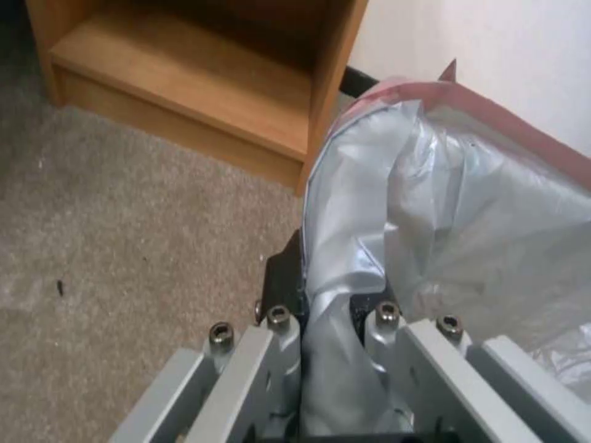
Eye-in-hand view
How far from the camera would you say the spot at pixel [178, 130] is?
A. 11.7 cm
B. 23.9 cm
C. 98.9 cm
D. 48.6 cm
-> D
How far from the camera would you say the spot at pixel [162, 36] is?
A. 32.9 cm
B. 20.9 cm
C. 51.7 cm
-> C
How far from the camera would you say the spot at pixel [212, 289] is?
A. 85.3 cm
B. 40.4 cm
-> B
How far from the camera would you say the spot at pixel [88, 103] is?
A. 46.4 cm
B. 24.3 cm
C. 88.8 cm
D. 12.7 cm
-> A
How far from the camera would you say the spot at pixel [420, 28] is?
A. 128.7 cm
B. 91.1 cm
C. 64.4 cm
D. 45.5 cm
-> C
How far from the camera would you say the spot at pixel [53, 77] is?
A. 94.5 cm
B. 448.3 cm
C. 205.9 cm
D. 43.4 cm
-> D
